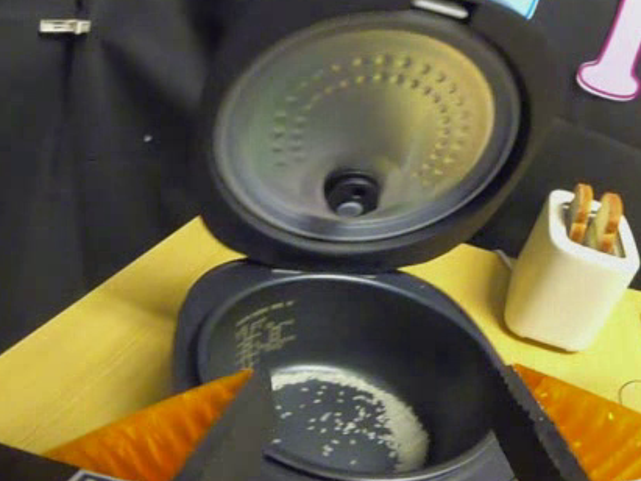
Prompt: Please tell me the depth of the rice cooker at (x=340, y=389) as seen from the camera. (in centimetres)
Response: 42.6 cm

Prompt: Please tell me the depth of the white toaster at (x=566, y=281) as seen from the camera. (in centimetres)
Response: 53.3 cm

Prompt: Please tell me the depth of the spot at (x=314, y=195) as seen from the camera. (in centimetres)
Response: 36.4 cm

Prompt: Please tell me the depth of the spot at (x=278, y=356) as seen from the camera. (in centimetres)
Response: 42.3 cm

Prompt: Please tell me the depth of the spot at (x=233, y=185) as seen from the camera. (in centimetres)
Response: 33.9 cm

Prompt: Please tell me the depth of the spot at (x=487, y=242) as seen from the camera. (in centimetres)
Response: 85.7 cm

